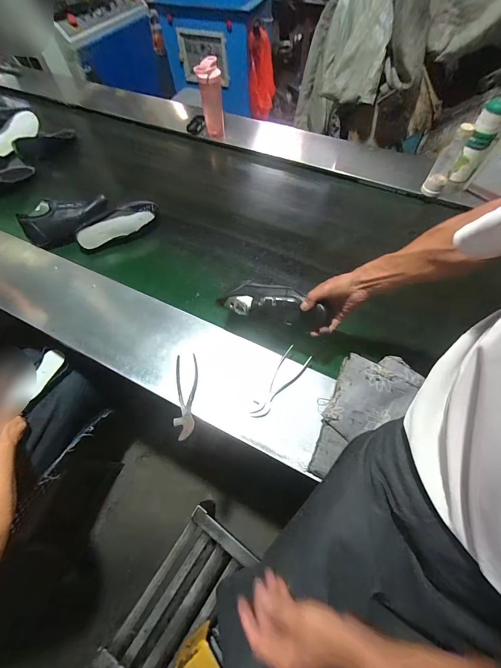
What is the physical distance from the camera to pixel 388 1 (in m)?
1.06

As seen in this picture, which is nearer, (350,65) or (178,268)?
(178,268)

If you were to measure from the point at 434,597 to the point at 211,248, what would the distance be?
2.941 ft

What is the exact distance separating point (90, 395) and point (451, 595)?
1.01 m

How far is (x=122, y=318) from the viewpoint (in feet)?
2.53

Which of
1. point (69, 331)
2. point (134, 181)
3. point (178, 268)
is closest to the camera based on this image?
point (69, 331)

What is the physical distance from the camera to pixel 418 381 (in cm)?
60.5

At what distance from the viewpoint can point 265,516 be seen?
1.13 meters

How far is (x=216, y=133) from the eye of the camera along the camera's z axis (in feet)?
3.99

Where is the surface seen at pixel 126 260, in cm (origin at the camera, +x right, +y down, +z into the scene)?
(-39.3, -23.2, 88.9)

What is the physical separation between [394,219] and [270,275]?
0.57 meters

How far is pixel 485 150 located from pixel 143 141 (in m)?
1.31

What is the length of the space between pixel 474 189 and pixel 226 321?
94.6 centimetres

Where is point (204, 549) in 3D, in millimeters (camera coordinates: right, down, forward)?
(-150, 704, 917)

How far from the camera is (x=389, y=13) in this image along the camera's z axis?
105.8cm

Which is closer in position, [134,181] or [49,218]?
[49,218]

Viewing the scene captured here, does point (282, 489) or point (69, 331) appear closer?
point (69, 331)

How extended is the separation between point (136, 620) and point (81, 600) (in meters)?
0.25

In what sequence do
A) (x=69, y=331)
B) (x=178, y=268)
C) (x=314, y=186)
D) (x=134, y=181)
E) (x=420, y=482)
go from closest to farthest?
(x=420, y=482), (x=69, y=331), (x=178, y=268), (x=314, y=186), (x=134, y=181)

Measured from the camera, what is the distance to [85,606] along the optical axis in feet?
3.13

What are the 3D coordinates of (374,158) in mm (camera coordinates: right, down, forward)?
(512, -721, 1154)

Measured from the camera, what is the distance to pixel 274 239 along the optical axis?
92.9cm

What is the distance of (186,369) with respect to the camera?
685 millimetres
